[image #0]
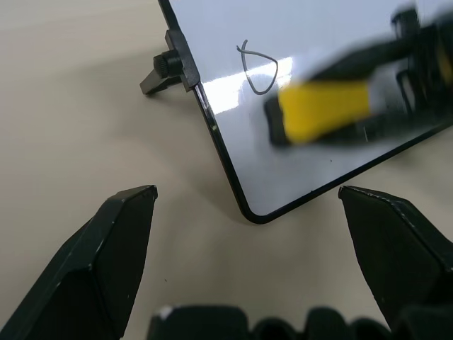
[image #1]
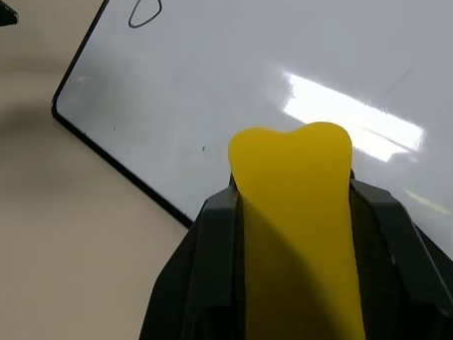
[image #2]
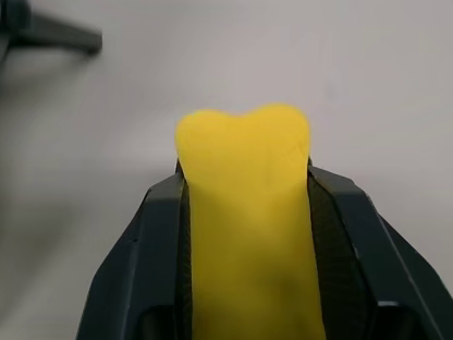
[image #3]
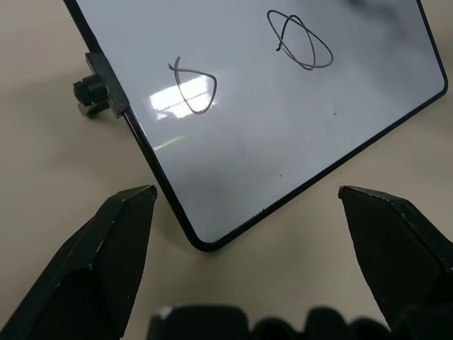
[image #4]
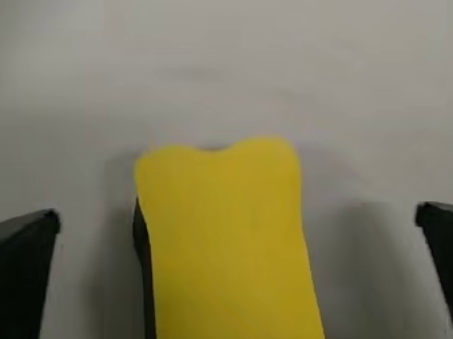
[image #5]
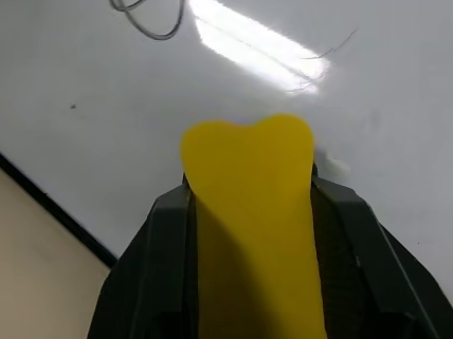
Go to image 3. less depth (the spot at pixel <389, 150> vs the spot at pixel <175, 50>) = The spot at pixel <175, 50>
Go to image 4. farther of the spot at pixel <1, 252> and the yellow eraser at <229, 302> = The yellow eraser at <229, 302>
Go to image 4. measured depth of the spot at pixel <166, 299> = 94 millimetres
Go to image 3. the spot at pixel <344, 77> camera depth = 205 millimetres
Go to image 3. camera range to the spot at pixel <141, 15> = 149 millimetres
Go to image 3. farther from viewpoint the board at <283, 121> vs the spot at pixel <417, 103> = The spot at pixel <417, 103>
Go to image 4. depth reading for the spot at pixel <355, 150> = 133 millimetres
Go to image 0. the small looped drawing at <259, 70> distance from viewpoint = 169 millimetres
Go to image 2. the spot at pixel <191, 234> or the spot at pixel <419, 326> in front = The spot at pixel <419, 326>
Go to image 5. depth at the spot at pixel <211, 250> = 90 millimetres
